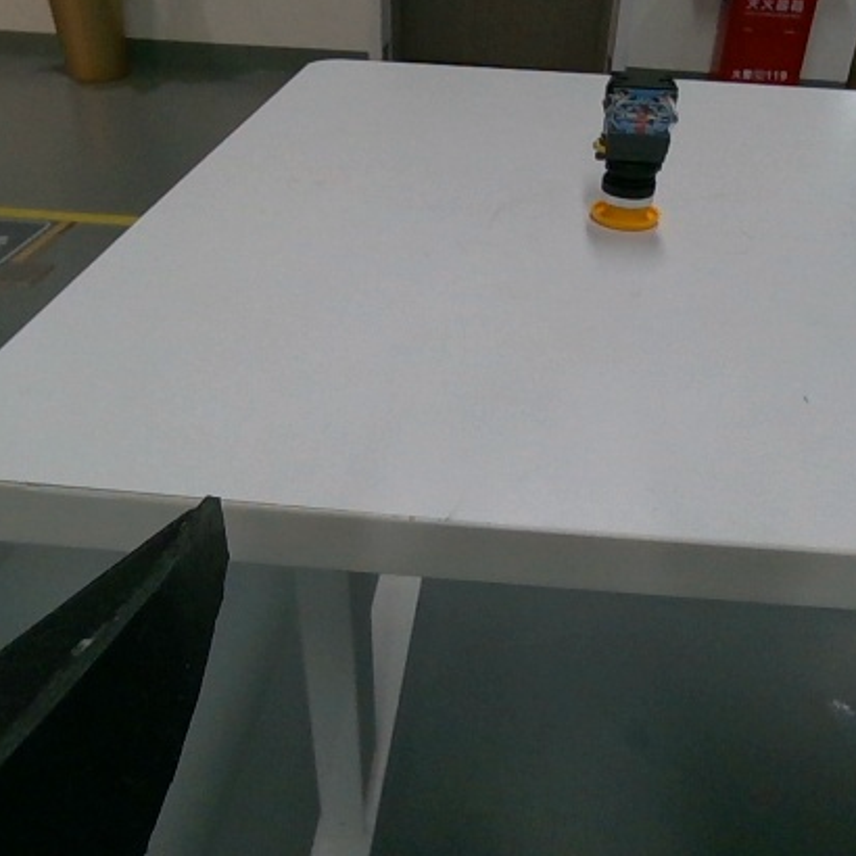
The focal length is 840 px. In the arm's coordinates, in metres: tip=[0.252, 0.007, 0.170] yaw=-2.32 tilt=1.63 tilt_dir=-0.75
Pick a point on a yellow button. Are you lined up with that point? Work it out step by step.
Yellow button: at (633, 153)
Spot straight below the gripper: below the image
Offset right in the image ≈ 0.074 m
Offset up in the image ≈ 0.371 m
Image right, in the arm's axes = (cos(yaw), sin(yaw)) = (cos(-2.32), sin(-2.32)) = (-0.681, -0.732)
Image up, in the arm's axes = (-sin(yaw), cos(yaw)) = (0.732, -0.681)
Move = offset right · image right + offset up · image up = 0.074 · (-0.681, -0.732) + 0.371 · (0.732, -0.681) = (0.221, -0.307) m
Goal = tip + move = (0.252, 0.007) + (0.221, -0.307) = (0.473, -0.300) m
Distance to move = √(0.221² + (-0.307)²) = 0.378 m
Lined up (within 0.02 m)? 0.378 ≥ 0.02, so no
